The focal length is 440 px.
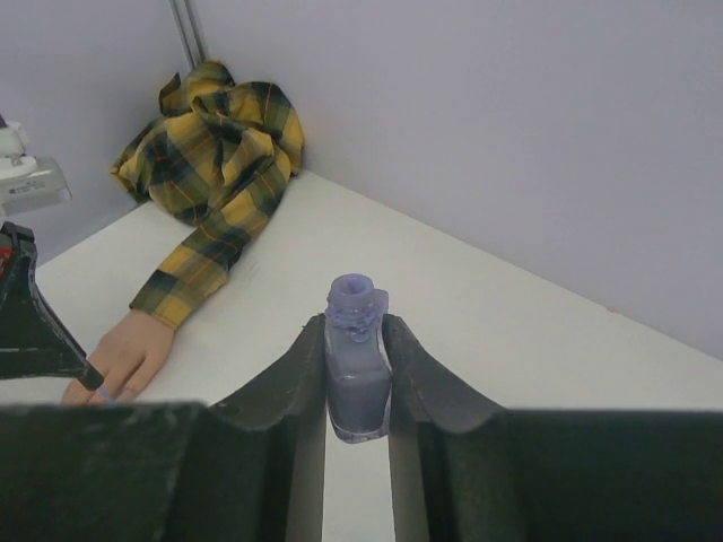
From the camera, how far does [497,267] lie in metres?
0.613

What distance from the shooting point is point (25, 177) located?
0.273 metres

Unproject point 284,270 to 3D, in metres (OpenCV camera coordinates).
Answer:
(-0.111, -0.009, 0.624)

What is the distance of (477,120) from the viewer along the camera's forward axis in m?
0.520

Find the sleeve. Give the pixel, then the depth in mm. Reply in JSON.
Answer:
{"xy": [220, 169], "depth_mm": 680}

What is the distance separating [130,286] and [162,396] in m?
0.197

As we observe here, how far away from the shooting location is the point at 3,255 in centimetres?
28.1

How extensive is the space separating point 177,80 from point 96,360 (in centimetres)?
49.6

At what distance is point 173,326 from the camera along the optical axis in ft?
1.763

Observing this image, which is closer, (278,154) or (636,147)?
(636,147)

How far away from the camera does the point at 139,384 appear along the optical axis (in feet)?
1.619

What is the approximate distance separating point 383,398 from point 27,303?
0.308 metres

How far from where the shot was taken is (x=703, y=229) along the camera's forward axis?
43.4cm

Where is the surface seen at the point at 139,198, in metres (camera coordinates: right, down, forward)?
(-0.396, -0.139, 0.777)

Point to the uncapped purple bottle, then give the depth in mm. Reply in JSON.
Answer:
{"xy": [357, 378], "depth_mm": 110}

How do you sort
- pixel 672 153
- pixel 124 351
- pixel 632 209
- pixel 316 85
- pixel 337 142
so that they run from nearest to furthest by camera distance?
pixel 672 153, pixel 632 209, pixel 124 351, pixel 316 85, pixel 337 142

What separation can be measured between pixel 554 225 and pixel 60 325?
0.520m

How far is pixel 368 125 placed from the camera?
633 millimetres

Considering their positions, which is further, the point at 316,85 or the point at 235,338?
the point at 316,85
